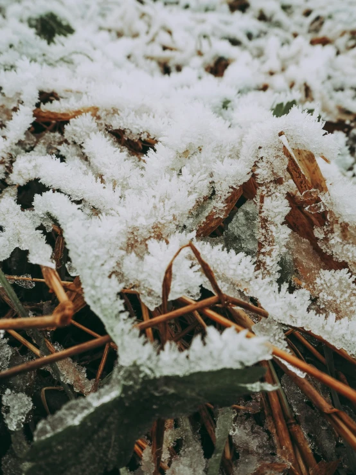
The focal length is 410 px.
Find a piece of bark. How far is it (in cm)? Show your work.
Pixel: (61, 115)
Endpoints: (34, 116), (97, 111)
Apparent span = √((97 - 34)² + (116 - 111)²) = 63 px
Actual span ≈ 3.2 cm
Depth = focal length × actual span / apparent span = 410 × 3.2 / 63 = 20.8 cm
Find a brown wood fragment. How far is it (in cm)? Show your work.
Pixel: (307, 229)
Endpoints: (286, 193), (338, 269)
Apparent span = √((338 - 286)² + (269 - 193)²) = 92 px
Actual span ≈ 3.8 cm
Depth = focal length × actual span / apparent span = 410 × 3.8 / 92 = 16.9 cm
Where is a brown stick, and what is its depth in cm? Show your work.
Pixel: (178, 312)
Endpoints: (137, 327), (218, 297)
Apparent span = √((218 - 137)² + (327 - 297)²) = 86 px
Actual span ≈ 2.9 cm
Depth = focal length × actual span / apparent span = 410 × 2.9 / 86 = 13.8 cm
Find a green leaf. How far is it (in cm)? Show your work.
Pixel: (50, 26)
Endpoints: (28, 22), (74, 31)
Apparent span = √((74 - 28)² + (31 - 22)²) = 47 px
Actual span ≈ 3.4 cm
Depth = focal length × actual span / apparent span = 410 × 3.4 / 47 = 29.7 cm
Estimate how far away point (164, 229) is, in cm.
15.5
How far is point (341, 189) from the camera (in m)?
0.17
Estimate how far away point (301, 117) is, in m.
0.16
